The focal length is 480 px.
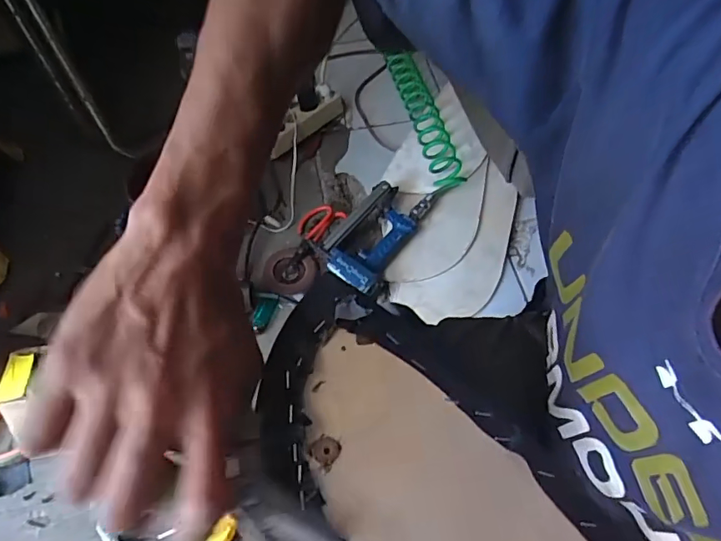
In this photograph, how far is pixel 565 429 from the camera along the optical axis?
13.64 inches

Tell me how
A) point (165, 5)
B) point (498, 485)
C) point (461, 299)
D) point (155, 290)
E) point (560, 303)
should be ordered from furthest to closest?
point (165, 5), point (461, 299), point (560, 303), point (498, 485), point (155, 290)

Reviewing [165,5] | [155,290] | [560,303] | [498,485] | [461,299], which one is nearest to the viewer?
[155,290]

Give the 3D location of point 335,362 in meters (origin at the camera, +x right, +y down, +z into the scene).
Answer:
(-0.015, 0.056, 0.292)

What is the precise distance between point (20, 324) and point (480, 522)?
2.681 ft

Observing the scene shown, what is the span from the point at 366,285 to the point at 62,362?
0.584 metres

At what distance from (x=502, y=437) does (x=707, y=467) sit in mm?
105

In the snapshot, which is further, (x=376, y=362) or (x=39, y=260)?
(x=39, y=260)

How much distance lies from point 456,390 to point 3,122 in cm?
144.8

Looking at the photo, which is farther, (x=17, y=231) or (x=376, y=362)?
(x=17, y=231)

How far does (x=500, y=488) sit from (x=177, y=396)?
0.648ft

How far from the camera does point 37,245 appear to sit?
3.645 feet

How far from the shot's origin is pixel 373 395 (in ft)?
0.955

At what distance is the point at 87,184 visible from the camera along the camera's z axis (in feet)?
3.617

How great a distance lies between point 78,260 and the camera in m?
1.165

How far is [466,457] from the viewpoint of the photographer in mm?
294

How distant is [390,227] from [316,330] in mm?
590

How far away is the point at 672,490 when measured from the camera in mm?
268

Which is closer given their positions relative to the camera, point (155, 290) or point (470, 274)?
point (155, 290)

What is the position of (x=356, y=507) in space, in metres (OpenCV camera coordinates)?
(-0.002, 0.130, 0.263)

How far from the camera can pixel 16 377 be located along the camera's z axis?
69.8 centimetres

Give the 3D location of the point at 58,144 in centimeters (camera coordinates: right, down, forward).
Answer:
(-64.4, -27.0, 102.6)

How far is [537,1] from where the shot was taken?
0.246 m
